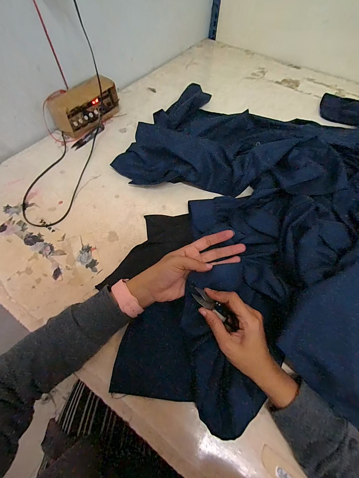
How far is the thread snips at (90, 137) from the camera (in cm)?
55.9
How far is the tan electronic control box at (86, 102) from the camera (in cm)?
56.6
